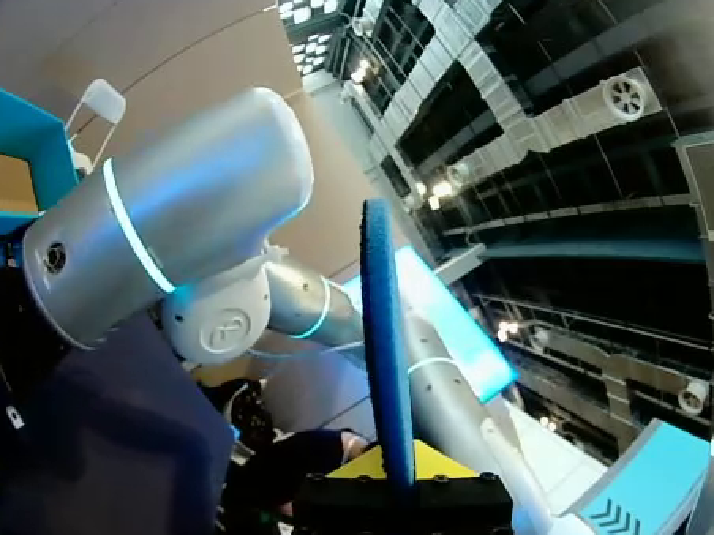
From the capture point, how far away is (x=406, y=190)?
9473 mm

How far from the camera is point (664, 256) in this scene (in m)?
3.39

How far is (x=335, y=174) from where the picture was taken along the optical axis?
91.36 inches

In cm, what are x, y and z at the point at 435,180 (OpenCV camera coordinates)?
(201.3, -235.8, 856.7)

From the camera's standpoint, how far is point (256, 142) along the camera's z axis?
166mm

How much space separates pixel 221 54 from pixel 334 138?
1.10 meters

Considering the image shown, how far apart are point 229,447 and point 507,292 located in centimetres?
868.4

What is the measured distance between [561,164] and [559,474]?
541.1 centimetres

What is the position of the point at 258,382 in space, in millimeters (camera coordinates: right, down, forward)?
(-578, 632, 1765)

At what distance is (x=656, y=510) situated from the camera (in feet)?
2.74

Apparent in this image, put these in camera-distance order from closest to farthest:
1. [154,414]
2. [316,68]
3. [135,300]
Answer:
[135,300] < [154,414] < [316,68]

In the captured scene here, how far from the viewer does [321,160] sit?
2.33m

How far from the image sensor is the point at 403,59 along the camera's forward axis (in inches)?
262.80

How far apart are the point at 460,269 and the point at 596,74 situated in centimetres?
573.0

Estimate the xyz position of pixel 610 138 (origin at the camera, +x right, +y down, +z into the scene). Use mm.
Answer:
(3959, -2326, 4007)

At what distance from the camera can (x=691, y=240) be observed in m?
3.01

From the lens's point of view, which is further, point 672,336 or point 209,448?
point 672,336

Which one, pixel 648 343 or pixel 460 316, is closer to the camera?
pixel 460 316

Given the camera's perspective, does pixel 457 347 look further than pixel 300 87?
No

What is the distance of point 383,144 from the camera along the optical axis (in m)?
9.21

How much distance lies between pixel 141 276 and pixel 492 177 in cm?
787.1

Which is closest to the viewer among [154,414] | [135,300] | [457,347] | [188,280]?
[135,300]

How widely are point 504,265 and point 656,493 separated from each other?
7.45 m
